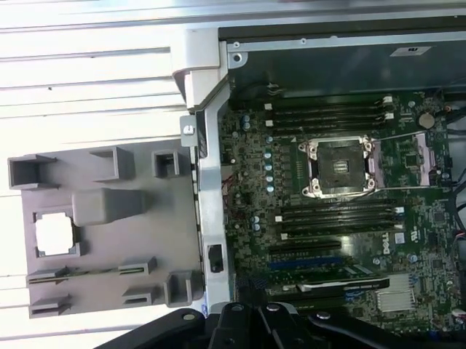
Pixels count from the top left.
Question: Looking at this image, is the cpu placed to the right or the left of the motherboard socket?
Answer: Left

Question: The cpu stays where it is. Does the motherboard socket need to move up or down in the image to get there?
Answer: Down

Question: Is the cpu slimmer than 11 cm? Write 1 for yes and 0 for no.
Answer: 1

